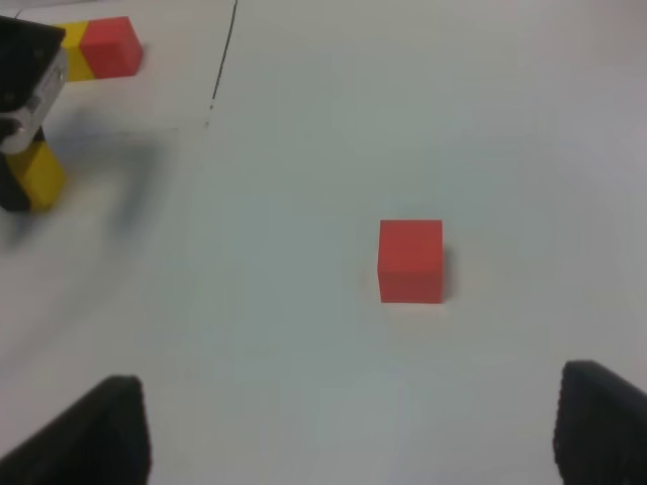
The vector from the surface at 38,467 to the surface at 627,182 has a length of 45.1 cm.
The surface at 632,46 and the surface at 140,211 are 44.2 cm apart.
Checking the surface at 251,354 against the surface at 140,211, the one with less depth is the surface at 251,354.
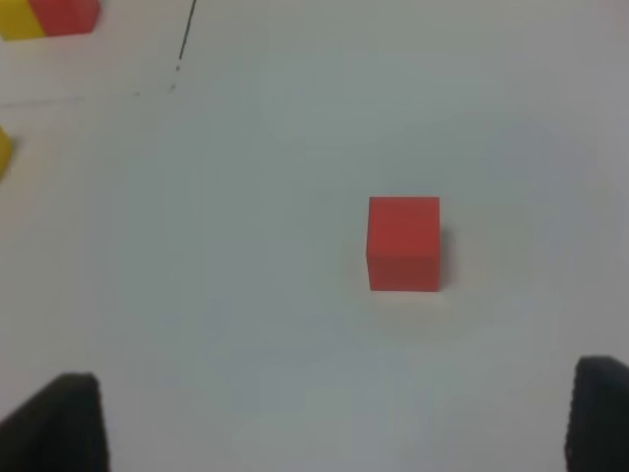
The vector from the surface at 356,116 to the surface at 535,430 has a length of 24.7 cm.
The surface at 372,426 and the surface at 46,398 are 27.4 cm apart.
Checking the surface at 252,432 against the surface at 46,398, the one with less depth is the surface at 46,398.
